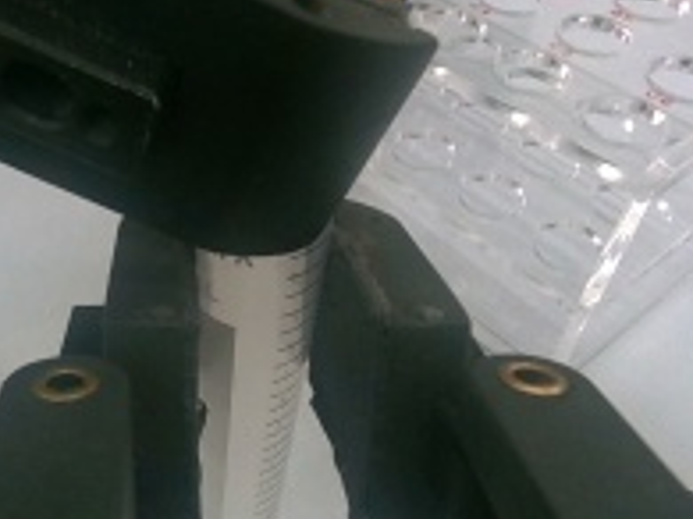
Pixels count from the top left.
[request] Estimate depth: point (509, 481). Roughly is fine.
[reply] 7 cm
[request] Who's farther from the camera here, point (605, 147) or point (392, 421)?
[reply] point (605, 147)
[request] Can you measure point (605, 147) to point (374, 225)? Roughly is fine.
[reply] 9 cm
